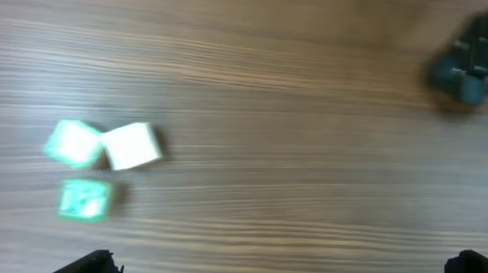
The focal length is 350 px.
| the pale whitish block at (129, 142) width (real) | 36 millimeters |
| lens-to-green-faced cube at (74, 147) distance | 257 millimeters |
| lens-to-pale whitish block at (129, 142) distance | 265 millimeters |
